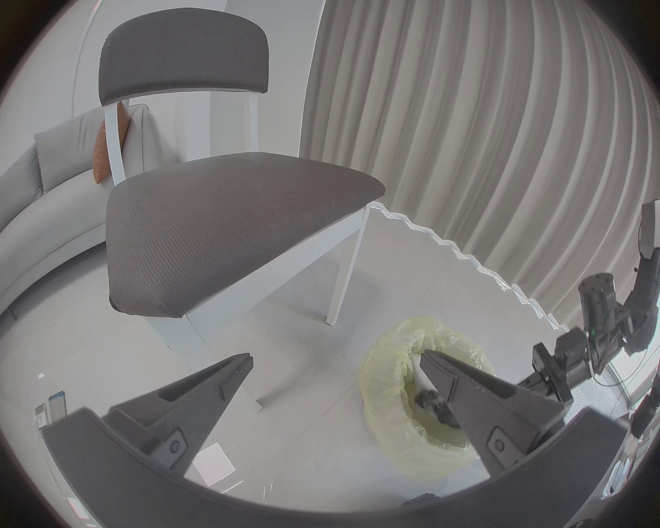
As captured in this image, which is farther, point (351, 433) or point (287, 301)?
point (287, 301)

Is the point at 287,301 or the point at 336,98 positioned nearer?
the point at 287,301

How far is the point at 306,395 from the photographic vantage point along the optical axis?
0.395 m

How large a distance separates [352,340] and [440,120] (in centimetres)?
140.9

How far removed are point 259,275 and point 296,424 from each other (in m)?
0.399

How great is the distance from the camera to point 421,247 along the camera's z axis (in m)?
1.095

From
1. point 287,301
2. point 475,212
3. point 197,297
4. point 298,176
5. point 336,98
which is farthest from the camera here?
point 336,98

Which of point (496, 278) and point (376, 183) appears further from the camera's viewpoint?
point (496, 278)

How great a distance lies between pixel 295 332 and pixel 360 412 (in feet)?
0.948

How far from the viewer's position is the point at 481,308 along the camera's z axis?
2.422ft

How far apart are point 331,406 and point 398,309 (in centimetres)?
42.4

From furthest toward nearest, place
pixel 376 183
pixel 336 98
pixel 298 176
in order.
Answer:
pixel 336 98 → pixel 376 183 → pixel 298 176

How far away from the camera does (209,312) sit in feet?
0.423

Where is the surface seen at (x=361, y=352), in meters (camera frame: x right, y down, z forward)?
(0.095, 0.265, 0.511)

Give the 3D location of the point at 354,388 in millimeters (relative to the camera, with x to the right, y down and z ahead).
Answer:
(65, 329, 426)

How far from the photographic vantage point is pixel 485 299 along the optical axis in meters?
0.797

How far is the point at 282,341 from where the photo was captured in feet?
1.639

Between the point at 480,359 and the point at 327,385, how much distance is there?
1.186ft

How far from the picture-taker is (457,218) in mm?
1086

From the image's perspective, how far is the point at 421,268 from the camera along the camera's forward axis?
35.83 inches

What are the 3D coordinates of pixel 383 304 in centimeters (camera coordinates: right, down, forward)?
(20.4, 15.5, 67.5)

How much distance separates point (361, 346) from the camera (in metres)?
0.528

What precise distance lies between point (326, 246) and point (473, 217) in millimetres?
1250
